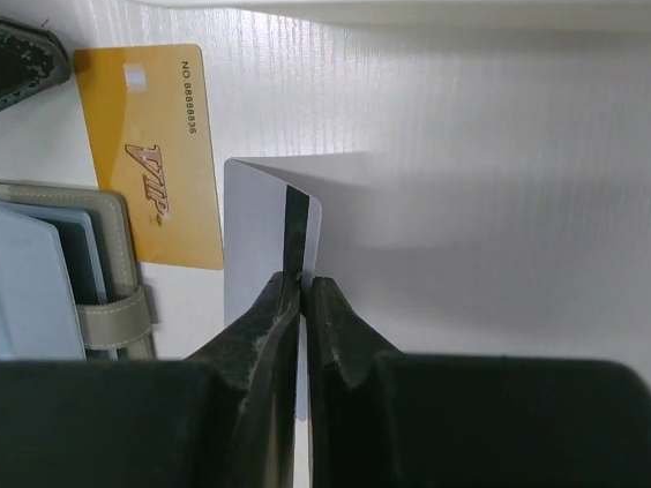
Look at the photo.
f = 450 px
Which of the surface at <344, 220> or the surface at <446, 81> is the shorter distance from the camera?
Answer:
The surface at <344, 220> and the surface at <446, 81> differ in depth, and the closer of them is the surface at <446, 81>.
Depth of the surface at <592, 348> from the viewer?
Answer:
The camera sees the surface at <592, 348> at a depth of 0.156 m.
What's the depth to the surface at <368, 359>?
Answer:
The surface at <368, 359> lies at roughly 0.080 m from the camera.
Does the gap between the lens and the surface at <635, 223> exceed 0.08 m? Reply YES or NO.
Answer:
YES
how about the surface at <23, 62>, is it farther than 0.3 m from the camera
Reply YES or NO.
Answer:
NO
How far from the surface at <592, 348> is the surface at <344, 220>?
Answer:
Measured point to point, the surface at <344, 220> and the surface at <592, 348> are 0.095 m apart.
